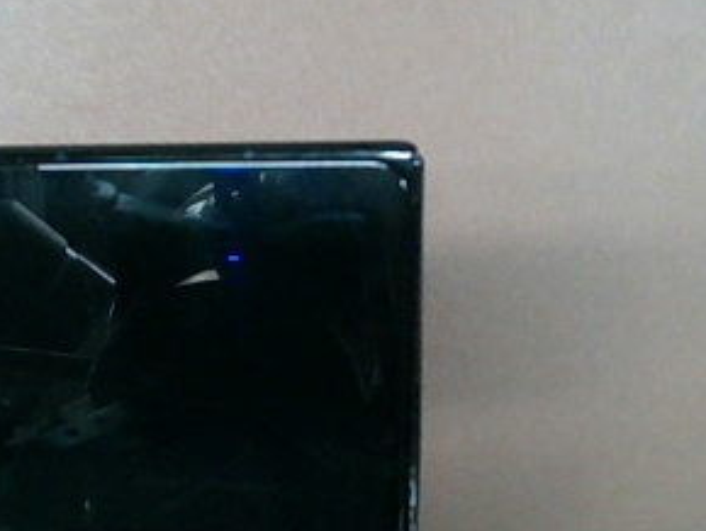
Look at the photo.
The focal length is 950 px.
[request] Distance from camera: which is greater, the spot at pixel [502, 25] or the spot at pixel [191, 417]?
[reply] the spot at pixel [502, 25]
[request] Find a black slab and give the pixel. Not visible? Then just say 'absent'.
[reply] [157, 454]
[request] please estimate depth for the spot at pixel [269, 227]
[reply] 12.1 cm
